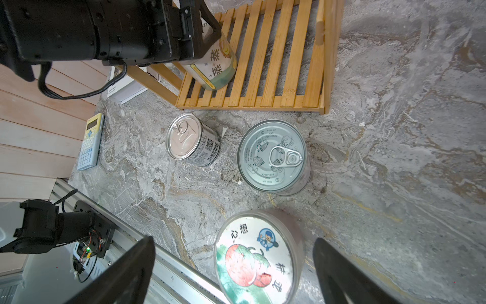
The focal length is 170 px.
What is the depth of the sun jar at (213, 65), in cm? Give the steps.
Real size ≈ 7.9 cm
Opposite edges: (194, 78), (233, 52)
Size in pixels = √((233 − 194)² + (78 − 52)²) = 47 px
Distance from the camera = focal length × real size ÷ size in pixels = 170 × 7.9 ÷ 47 = 28.6 cm
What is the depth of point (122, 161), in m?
0.447
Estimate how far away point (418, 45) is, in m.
0.212
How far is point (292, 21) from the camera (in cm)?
29.9
